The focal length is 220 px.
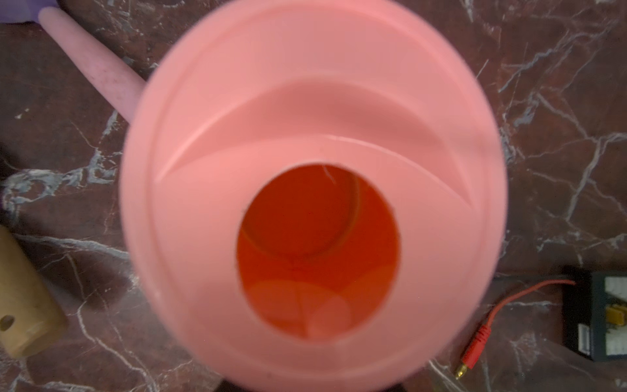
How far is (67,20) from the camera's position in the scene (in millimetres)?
143

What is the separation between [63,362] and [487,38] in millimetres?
406

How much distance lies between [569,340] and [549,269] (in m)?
0.056

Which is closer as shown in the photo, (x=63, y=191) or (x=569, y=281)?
(x=63, y=191)

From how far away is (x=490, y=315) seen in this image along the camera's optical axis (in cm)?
18.5

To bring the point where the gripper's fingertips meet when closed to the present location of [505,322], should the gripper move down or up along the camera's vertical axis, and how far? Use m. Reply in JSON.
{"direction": "down", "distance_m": 0.053}

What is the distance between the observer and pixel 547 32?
0.206 m

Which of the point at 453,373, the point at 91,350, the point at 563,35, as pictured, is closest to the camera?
the point at 91,350

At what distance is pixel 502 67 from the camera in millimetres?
198

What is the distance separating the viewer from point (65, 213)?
152mm

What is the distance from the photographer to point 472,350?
0.585ft

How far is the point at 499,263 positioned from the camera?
0.623 feet

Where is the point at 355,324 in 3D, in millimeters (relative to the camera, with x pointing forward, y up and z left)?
(61, -34, -13)

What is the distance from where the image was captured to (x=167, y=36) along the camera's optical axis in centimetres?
16.5

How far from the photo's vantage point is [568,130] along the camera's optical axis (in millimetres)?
204

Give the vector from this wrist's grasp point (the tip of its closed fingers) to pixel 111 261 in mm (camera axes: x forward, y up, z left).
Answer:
(59, 6, 138)

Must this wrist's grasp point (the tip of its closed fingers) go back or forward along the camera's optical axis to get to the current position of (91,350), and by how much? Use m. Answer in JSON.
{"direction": "forward", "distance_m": 0.055}

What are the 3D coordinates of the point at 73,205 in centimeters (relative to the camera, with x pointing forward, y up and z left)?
(15.3, -0.9, 16.3)

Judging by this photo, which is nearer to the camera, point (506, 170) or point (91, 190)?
point (91, 190)

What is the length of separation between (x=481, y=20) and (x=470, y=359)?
0.892ft

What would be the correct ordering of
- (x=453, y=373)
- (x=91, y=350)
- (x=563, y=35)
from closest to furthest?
(x=91, y=350), (x=453, y=373), (x=563, y=35)

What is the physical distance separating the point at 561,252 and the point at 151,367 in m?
0.347

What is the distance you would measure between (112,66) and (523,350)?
36.8 cm

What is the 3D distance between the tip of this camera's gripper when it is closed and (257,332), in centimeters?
4.5

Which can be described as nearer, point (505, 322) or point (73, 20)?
point (73, 20)

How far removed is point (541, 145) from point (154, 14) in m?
0.340

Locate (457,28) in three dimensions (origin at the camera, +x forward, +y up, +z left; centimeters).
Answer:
(19.4, 13.5, -13.2)
